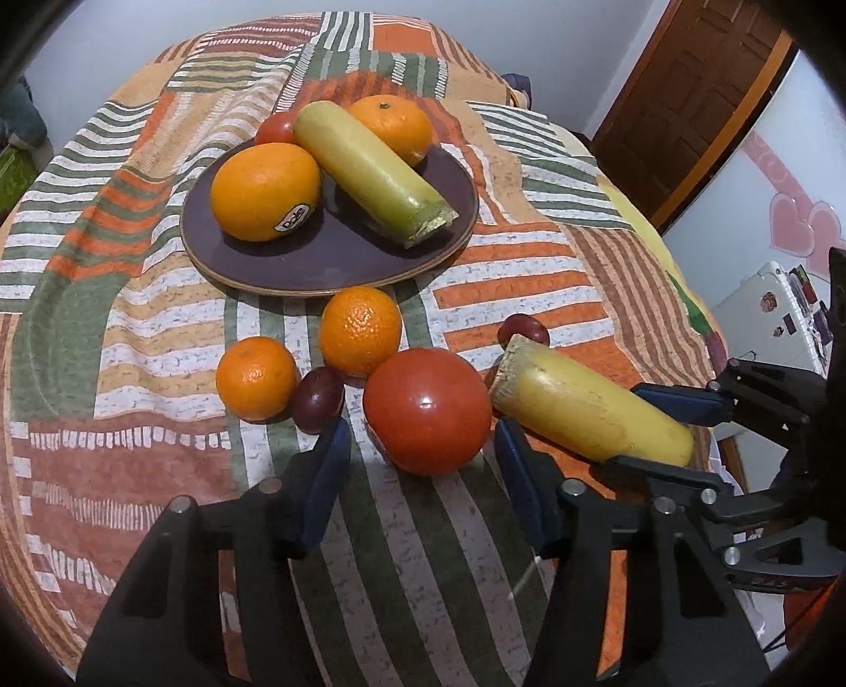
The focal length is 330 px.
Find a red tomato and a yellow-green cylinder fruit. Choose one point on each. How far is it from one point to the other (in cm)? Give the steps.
Red tomato: pixel (427, 406), depth ≈ 9.2 cm
Yellow-green cylinder fruit: pixel (556, 397), depth ≈ 11.5 cm
Offset across the image ≈ 4.9 cm
Depth offset = 11.5 - 9.2 = 2.3 cm
Total distance = sqrt(offset across the image^2 + depth offset^2) = sqrt(4.9^2 + 2.3^2) = 5.4 cm
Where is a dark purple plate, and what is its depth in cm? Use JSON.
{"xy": [336, 251], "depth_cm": 16.6}
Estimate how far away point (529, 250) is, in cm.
19.3
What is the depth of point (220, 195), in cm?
12.6
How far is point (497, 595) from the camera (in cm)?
8.5
